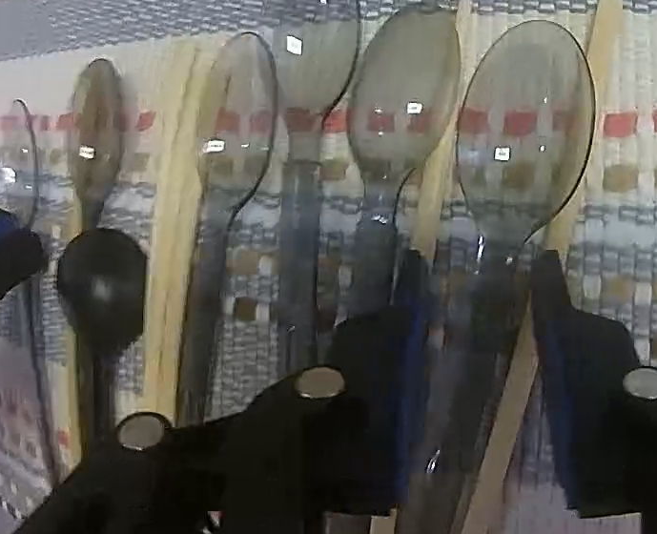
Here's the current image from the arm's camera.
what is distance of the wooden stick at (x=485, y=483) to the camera ~14.9cm
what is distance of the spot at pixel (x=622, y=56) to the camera ~14.2cm
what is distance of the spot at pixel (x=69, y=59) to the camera ~23.5cm
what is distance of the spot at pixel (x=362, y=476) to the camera ~7.7cm
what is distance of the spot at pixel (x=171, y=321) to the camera ~19.8cm
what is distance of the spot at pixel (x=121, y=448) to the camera ~8.1cm
